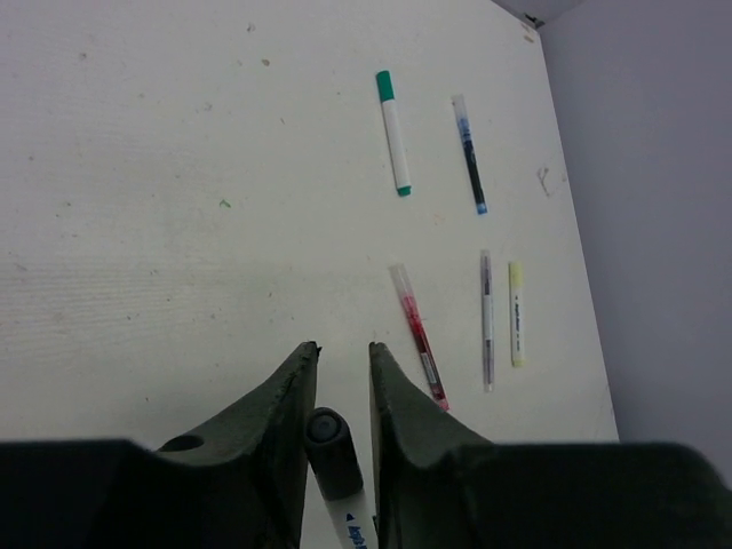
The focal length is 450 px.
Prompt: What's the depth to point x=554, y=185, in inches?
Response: Its depth is about 26.1 inches.

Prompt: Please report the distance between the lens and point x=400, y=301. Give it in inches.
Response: Depth: 15.8 inches.

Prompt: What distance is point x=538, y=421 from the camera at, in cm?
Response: Roughly 52.2 centimetres.

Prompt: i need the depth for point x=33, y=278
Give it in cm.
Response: I'd estimate 22.4 centimetres.

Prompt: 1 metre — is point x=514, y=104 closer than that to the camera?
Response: Yes

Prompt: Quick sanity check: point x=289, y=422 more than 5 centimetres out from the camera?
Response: Yes

